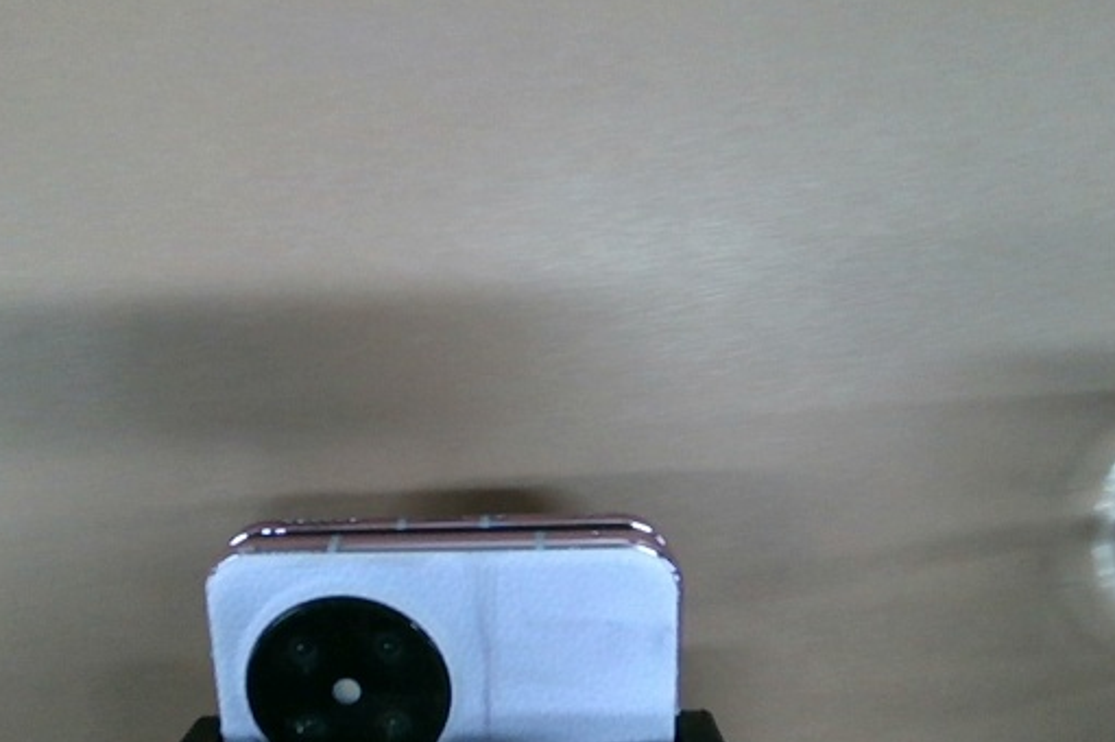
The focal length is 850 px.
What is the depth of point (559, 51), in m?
0.162
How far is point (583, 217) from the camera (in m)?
0.167
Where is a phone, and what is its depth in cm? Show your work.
Location: (446, 690)
Opposite edges: (223, 734), (673, 734)
Size in the image = 673 - 223 = 450 px
True size ≈ 7.2 cm
Depth = focal length · true size / size in the image = 850 · 7.2 / 450 = 13.6 cm
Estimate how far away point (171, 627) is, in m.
0.176
